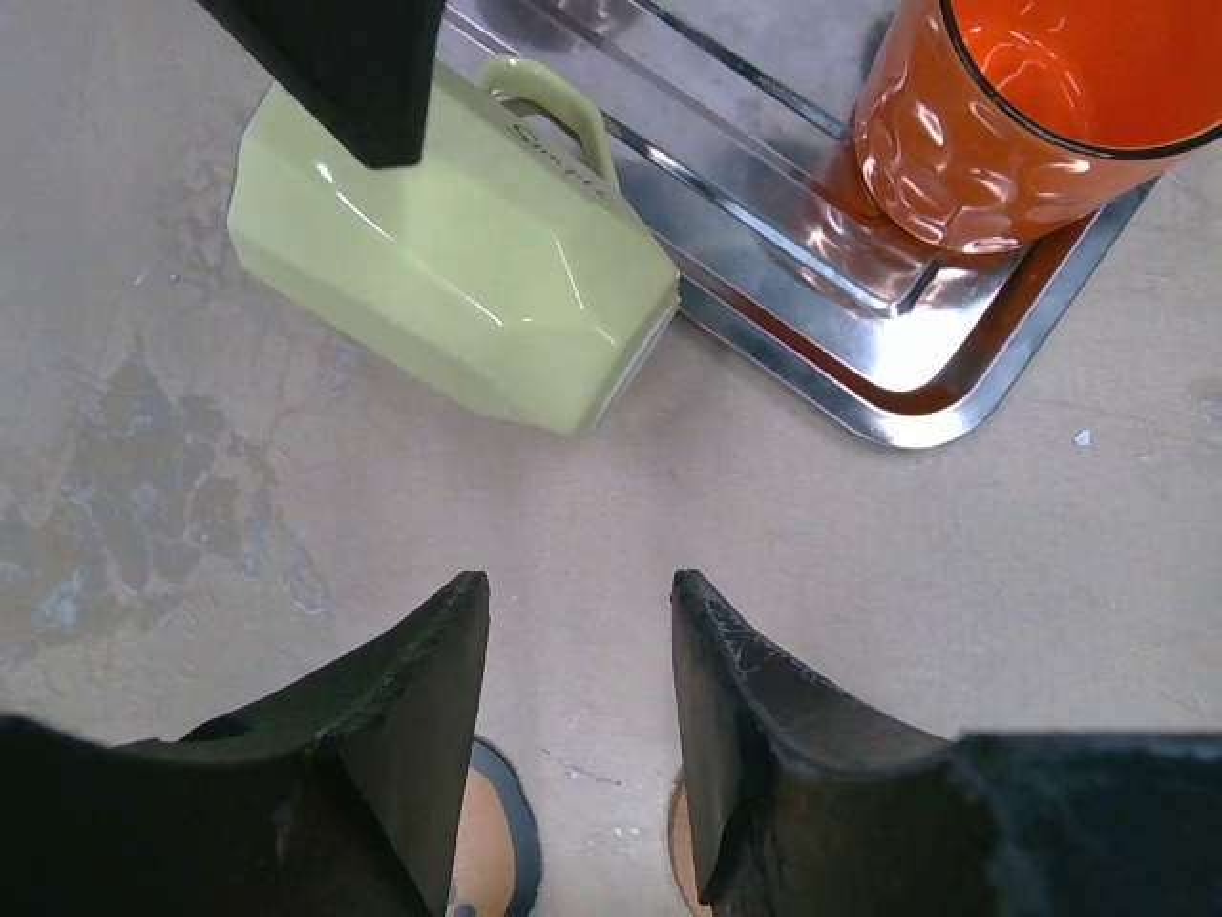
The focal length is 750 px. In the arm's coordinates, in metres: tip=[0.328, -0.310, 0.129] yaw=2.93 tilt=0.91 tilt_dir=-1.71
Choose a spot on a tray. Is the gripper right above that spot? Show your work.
Tray: pixel (902, 335)
Spot straight below the gripper: (622, 560)
Offset right in the picture: about 0.097 m
Offset up in the picture: about 0.078 m
Picture right, in the arm's axes = (cos(yaw), sin(yaw)) = (cos(2.93), sin(2.93)) = (-0.978, 0.210)
Picture up, in the arm's axes = (-sin(yaw), cos(yaw)) = (-0.210, -0.978)
Move = offset right * picture right + offset up * picture up = 0.097 * (-0.978, 0.210) + 0.078 * (-0.210, -0.978) = (-0.111, -0.056) m
Target = tip + move = (0.328, -0.310) + (-0.111, -0.056) = (0.217, -0.366) m
Length of the move = sqrt((-0.111)^2 + (-0.056)^2) = 0.124 m
Lined up (within 0.02 m)? 0.124 >= 0.02, so no
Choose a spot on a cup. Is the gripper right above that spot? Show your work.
Cup: pixel (493, 266)
Spot straight below the gripper: (622, 560)
Offset right in the picture: about -0.027 m
Offset up in the picture: about 0.076 m
Picture right, in the arm's axes = (cos(yaw), sin(yaw)) = (cos(2.93), sin(2.93)) = (-0.978, 0.210)
Picture up, in the arm's axes = (-sin(yaw), cos(yaw)) = (-0.210, -0.978)
Move = offset right * picture right + offset up * picture up = -0.027 * (-0.978, 0.210) + 0.076 * (-0.210, -0.978) = (0.010, -0.080) m
Target = tip + move = (0.328, -0.310) + (0.010, -0.080) = (0.338, -0.390) m
Length of the move = sqrt(0.010^2 + (-0.080)^2) = 0.081 m
Lined up (within 0.02 m)? 0.081 >= 0.02, so no
